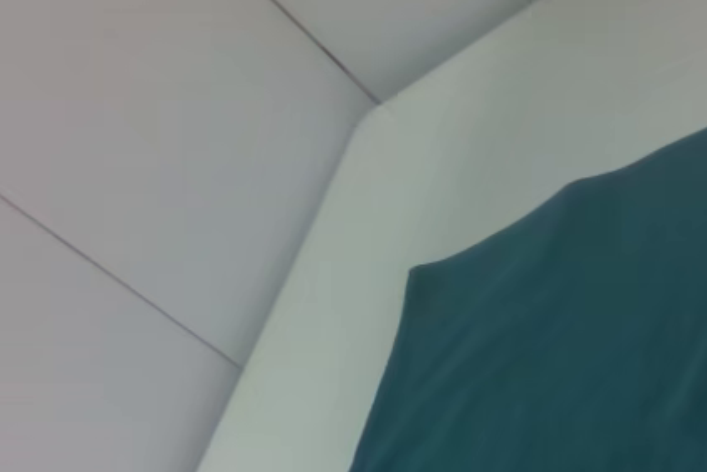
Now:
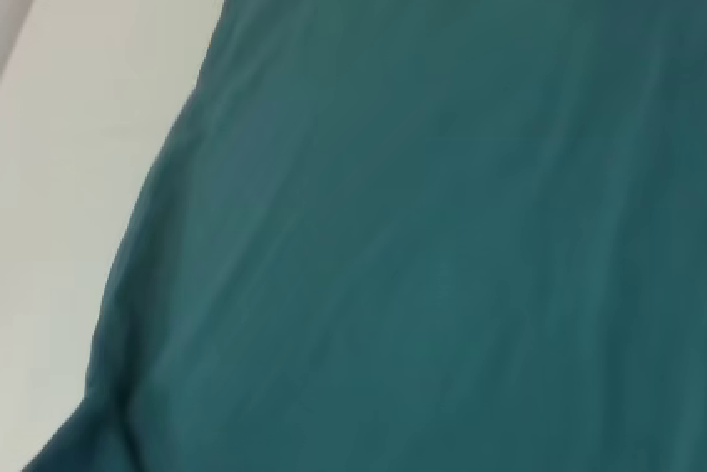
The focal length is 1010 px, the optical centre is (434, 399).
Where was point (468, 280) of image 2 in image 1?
out of view
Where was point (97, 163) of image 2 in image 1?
out of view
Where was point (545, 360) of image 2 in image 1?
out of view
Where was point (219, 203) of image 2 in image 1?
out of view
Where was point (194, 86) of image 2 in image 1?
out of view
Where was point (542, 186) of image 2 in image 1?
out of view
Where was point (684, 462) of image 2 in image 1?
out of view
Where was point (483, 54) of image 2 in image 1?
out of view
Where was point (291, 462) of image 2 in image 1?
out of view
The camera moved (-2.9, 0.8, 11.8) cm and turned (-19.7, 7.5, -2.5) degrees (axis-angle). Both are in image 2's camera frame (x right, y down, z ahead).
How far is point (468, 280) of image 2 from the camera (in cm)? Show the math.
Same point in image 1: out of view, so can't triangulate
Depth ≈ 39.8 cm
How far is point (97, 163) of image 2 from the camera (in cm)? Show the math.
Same point in image 1: out of view, so can't triangulate
Depth ≈ 62.7 cm
